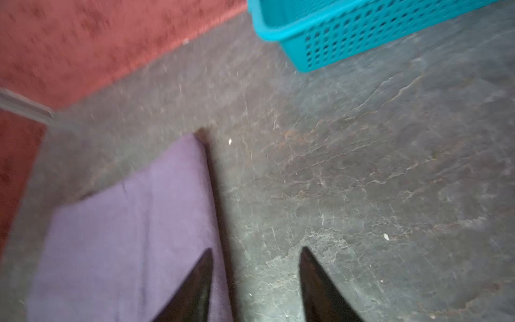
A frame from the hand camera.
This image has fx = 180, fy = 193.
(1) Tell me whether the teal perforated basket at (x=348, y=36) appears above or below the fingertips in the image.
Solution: The teal perforated basket at (x=348, y=36) appears above the fingertips in the image.
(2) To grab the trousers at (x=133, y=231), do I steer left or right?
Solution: My answer: left.
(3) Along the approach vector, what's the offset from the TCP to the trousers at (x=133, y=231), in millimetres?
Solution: About 158 mm.
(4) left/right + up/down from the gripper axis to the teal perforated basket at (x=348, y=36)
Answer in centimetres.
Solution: It's 11.1 cm to the right and 11.3 cm up in the gripper's frame.
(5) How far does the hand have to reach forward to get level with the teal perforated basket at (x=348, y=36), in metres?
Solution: Approximately 0.195 m.
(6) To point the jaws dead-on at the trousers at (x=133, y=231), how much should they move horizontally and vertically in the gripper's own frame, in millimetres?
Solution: Aligning the claw with the trousers at (x=133, y=231) in the gripper frame takes 208 mm to the left and 154 mm down.
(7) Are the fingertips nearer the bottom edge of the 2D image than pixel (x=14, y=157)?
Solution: Yes.
